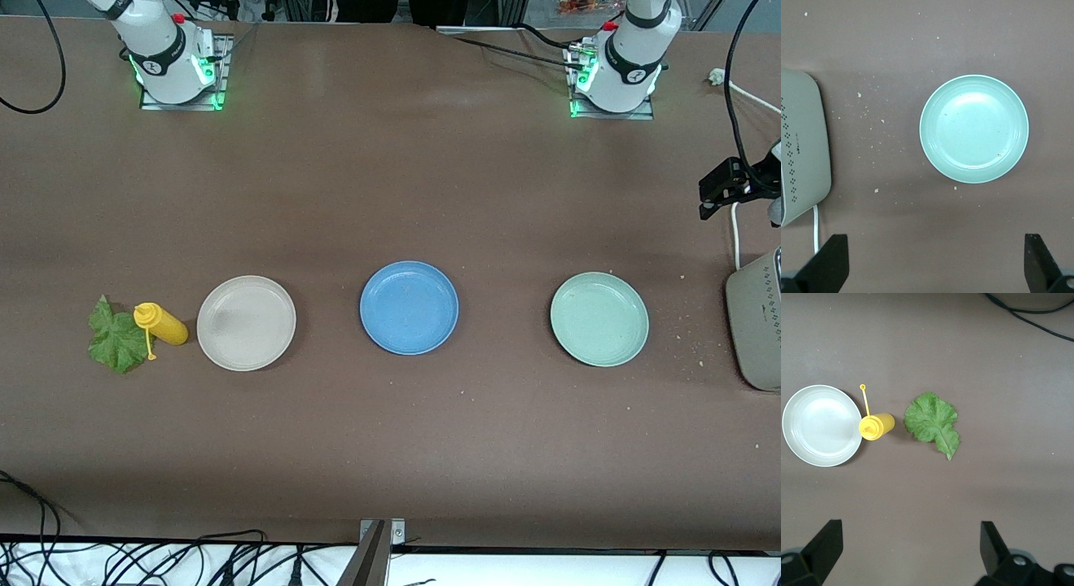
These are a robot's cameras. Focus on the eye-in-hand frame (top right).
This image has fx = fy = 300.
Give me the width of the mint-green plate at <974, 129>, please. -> 19.9 cm
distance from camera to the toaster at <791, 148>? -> 42.3 cm
